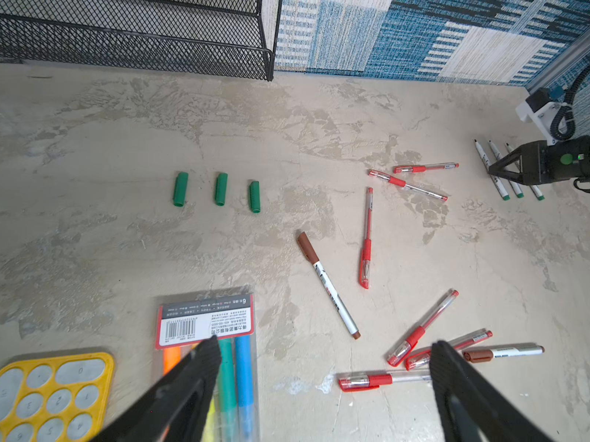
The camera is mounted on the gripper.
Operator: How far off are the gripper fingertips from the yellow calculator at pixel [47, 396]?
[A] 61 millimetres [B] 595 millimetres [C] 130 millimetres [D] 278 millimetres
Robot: D
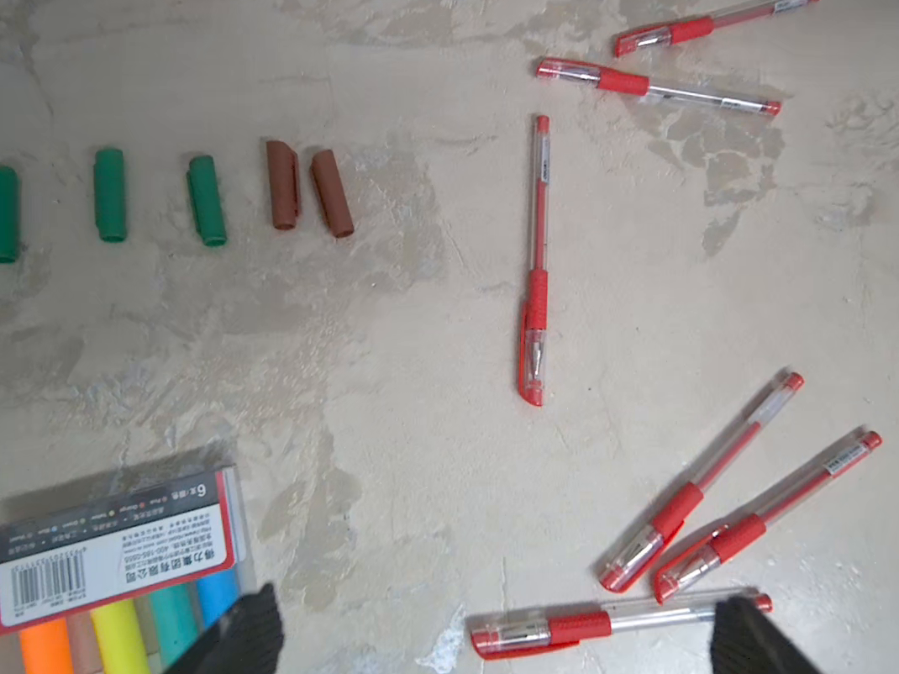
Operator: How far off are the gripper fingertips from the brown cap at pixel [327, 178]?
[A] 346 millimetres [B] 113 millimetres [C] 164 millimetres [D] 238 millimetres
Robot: D
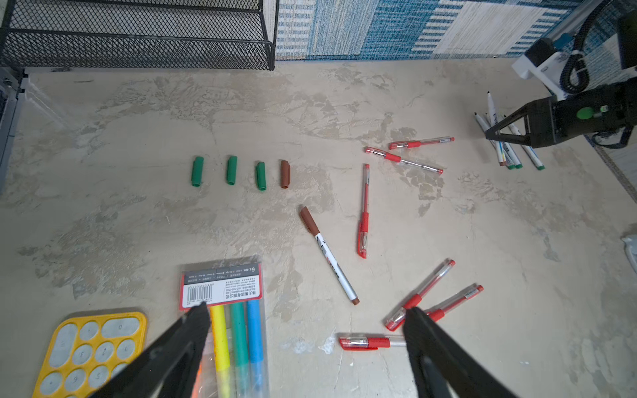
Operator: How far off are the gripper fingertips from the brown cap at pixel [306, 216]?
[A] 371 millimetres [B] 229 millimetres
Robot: B
